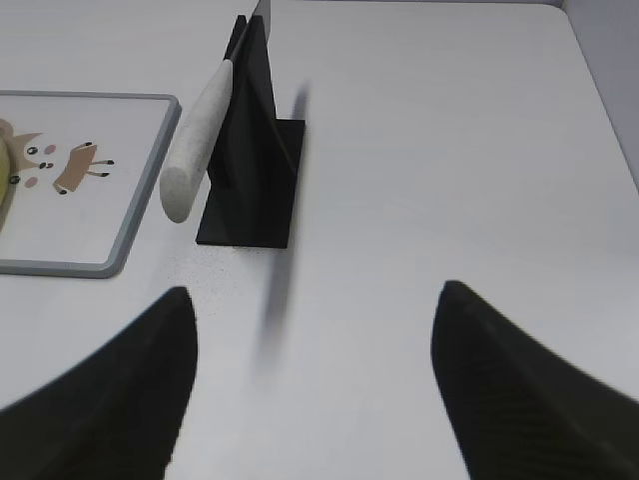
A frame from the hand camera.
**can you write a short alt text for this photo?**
a black stand holds a long whitish-grey object on a white table, with a grey-rimmed white tray partly in view to its left.

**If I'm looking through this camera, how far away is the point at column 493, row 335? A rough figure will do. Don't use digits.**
nine centimetres

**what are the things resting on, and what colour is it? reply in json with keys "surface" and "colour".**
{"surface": "table", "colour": "white"}

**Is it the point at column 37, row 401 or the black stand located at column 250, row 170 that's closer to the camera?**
the point at column 37, row 401

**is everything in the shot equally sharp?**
no, the dark shapes at the bottom edge are blurry while the things further back look fairly sharp.

